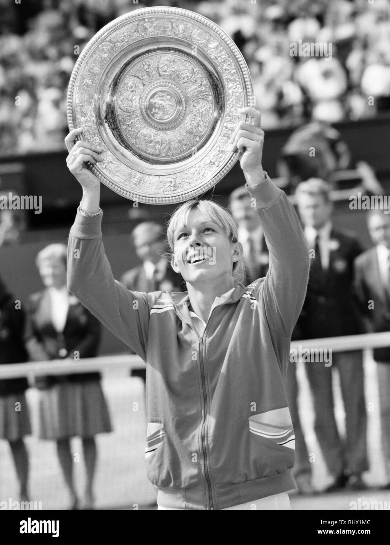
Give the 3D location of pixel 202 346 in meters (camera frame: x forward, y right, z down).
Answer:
(4.39, 0.02, 0.21)

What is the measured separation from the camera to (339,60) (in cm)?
1400

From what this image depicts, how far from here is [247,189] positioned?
439cm

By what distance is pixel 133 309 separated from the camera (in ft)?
15.1

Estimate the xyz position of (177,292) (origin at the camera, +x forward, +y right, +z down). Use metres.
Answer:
(4.96, -0.06, 0.07)

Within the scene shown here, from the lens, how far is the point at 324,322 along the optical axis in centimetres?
922

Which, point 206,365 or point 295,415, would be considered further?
point 295,415

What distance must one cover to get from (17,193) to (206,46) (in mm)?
9157

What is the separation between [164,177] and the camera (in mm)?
4730

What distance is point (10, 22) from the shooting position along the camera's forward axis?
1700cm

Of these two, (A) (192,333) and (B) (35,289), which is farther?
(B) (35,289)

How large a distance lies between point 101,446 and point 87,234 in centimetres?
485

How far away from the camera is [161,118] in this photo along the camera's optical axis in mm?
4926

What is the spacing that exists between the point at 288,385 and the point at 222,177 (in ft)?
14.2

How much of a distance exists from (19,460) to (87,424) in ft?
1.46

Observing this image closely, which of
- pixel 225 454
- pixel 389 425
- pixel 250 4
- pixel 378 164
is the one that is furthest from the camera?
pixel 250 4

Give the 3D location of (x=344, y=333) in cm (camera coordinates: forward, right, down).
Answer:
(922, 89, 37)

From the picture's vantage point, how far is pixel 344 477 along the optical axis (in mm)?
8484

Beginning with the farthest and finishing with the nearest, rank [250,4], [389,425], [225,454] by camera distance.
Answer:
[250,4] → [389,425] → [225,454]

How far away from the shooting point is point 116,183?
463 centimetres

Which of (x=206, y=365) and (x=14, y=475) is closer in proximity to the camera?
(x=206, y=365)

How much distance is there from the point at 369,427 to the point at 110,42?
4.30 metres

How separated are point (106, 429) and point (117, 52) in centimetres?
447
